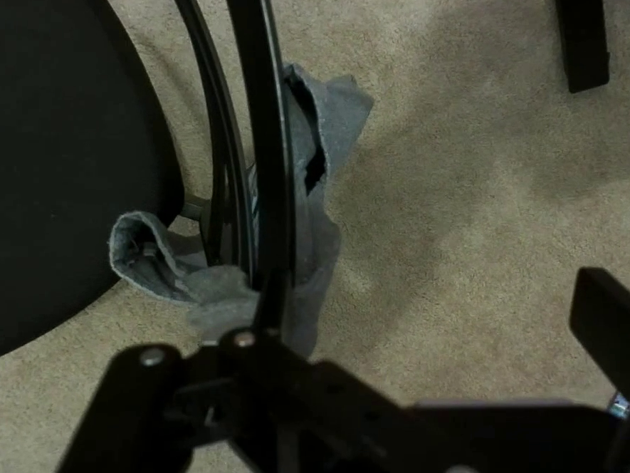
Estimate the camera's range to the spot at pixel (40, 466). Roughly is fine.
47 inches.
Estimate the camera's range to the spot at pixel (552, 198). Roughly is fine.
43 inches.
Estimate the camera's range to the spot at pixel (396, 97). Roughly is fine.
40 inches.
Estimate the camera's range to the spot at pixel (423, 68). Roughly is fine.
40 inches.
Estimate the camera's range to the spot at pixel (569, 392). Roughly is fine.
48 inches.
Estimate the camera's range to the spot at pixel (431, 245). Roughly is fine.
44 inches.
